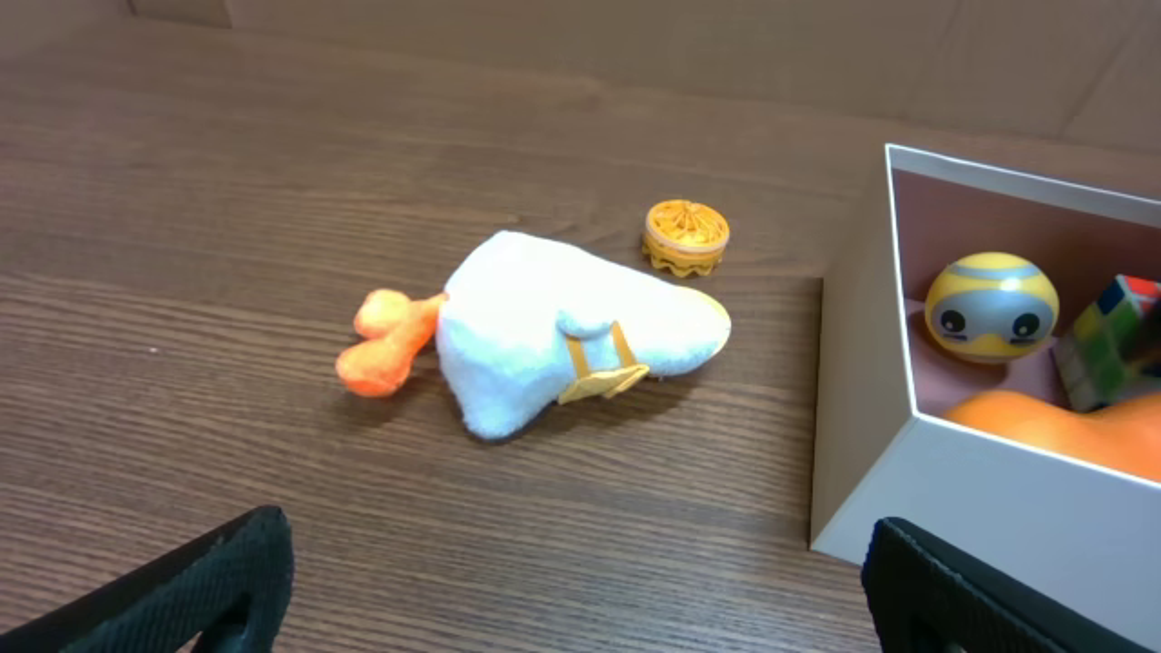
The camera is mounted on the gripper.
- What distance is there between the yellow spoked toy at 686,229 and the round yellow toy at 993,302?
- Approx. 164 mm
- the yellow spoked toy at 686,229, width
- Approx. 48 mm
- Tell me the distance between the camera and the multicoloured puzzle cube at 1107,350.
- Approx. 294 mm
